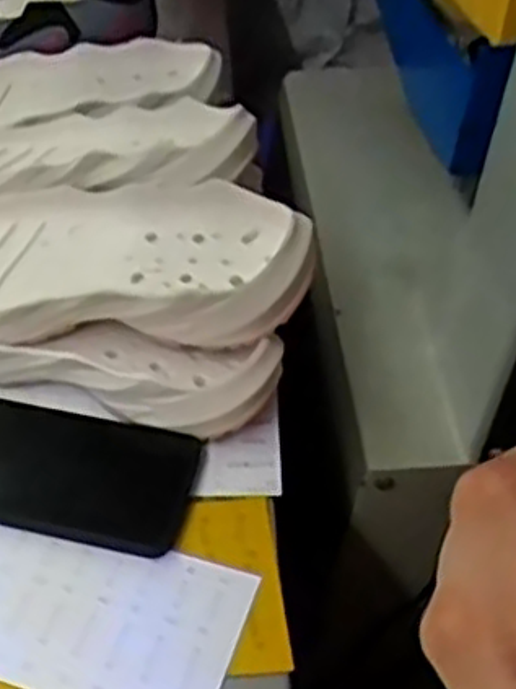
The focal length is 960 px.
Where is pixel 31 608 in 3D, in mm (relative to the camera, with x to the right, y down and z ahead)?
(-110, 129, 451)

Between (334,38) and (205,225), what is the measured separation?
56.6 centimetres

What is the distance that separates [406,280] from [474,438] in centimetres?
15.6

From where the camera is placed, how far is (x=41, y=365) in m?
0.53

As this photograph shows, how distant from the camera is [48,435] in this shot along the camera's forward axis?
499 mm

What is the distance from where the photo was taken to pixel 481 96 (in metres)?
0.58

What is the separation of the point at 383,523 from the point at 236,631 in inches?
7.37

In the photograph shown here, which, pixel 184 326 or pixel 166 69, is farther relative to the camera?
pixel 166 69

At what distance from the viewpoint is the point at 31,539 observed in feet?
1.56

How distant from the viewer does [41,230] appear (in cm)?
57.3

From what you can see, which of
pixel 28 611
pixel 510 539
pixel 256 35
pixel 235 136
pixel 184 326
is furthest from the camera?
pixel 256 35

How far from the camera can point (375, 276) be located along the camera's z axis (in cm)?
69.4

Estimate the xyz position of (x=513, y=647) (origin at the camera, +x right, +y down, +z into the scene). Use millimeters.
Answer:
(40, 47, 150)

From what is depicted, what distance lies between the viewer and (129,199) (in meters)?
0.55

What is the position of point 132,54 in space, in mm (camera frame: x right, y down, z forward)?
(-89, -197, 705)

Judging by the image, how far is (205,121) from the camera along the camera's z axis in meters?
0.61

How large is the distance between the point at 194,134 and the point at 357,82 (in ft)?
0.57

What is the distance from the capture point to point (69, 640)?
17.22 inches

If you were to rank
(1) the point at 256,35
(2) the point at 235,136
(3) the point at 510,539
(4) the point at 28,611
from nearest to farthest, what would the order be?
(3) the point at 510,539
(4) the point at 28,611
(2) the point at 235,136
(1) the point at 256,35

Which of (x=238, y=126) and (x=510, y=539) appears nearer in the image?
(x=510, y=539)

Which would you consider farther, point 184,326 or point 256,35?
point 256,35

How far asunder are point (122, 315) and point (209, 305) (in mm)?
51

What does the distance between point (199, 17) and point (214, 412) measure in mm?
473
